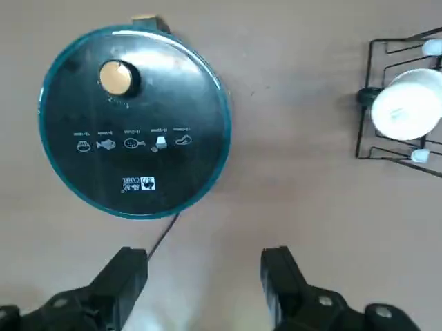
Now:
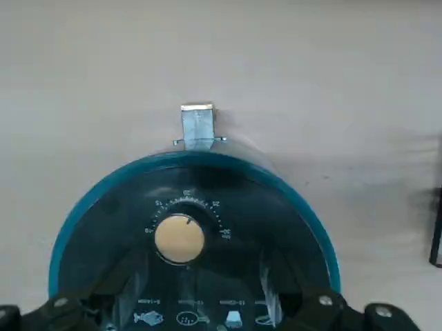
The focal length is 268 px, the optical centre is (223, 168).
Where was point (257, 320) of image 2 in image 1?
[176, 141]
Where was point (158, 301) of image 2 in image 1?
[111, 132]
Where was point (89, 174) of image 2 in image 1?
hidden
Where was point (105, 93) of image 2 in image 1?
[76, 22]
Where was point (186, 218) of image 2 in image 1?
[117, 63]
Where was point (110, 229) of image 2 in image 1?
[74, 84]
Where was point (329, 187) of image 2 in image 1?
[270, 96]
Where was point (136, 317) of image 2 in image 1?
[98, 144]
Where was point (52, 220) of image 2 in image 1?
hidden
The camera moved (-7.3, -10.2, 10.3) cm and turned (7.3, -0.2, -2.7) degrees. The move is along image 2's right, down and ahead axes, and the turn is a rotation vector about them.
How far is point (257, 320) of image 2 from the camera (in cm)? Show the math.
In image 1: (176, 141)
Lens distortion: small
Without the rotation = (176, 141) rotated by (-7.3, 0.2, 2.7) degrees = (178, 173)
Parallax in y = 173 - 320 = -147 px
Pixels from centre = 173 - 168 = 5 px
Depth = (focal length * move down - pixels from centre * move ahead) / parallax = (268 * (-10.2) - 5 * 10.3) / (-147) = (-2733.6 - 51.5) / (-147) = -2785.1 / (-147) = 18.9 cm
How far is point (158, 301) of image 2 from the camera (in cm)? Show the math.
In image 1: (111, 132)
Lens distortion: small
Without the rotation = (111, 132) rotated by (-7.3, 0.2, 2.7) degrees = (114, 161)
Parallax in y = 161 - 301 = -140 px
Pixels from centre = 161 - 168 = -7 px
Depth = (focal length * move down - pixels from centre * move ahead) / parallax = (268 * (-10.2) - (-7) * 10.3) / (-140) = (-2733.6 - (-72.1)) / (-140) = -2661.5 / (-140) = 19.0 cm
